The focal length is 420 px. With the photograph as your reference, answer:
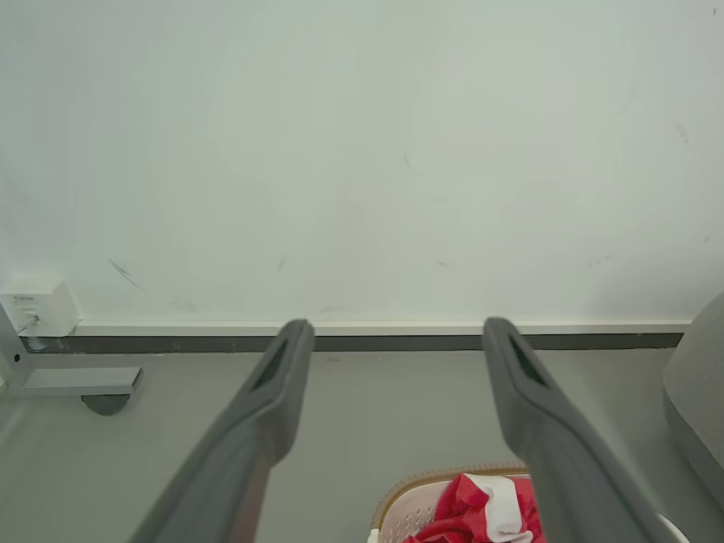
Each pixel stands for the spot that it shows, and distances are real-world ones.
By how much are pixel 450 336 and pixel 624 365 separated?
1.186ft

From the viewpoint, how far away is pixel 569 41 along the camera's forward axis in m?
0.57

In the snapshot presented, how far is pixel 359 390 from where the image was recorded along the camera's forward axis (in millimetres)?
755

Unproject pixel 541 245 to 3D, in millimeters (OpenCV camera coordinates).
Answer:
(319, -46, 732)

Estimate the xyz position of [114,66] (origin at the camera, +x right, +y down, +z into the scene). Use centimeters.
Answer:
(-33.0, -27.4, 58.9)

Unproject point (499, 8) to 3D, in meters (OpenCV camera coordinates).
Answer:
(0.180, -0.345, 0.556)

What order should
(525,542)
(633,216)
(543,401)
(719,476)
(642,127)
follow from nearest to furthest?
(543,401), (525,542), (719,476), (642,127), (633,216)

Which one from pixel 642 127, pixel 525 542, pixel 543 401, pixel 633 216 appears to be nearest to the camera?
pixel 543 401

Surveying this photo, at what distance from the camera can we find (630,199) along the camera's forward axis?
2.260 ft

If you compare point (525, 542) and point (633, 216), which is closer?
point (525, 542)

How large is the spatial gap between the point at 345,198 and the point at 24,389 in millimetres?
579

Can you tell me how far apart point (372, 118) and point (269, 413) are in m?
0.60

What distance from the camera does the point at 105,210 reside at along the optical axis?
69.1cm

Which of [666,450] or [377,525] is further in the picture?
[666,450]

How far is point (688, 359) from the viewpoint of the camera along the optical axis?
561 millimetres

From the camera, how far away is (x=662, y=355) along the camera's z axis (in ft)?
2.72

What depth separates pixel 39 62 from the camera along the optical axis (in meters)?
0.58

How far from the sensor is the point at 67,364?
781 millimetres

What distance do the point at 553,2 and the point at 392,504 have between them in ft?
2.13

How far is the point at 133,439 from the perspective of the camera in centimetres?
66.2

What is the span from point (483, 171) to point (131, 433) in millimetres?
697

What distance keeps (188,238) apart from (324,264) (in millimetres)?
227
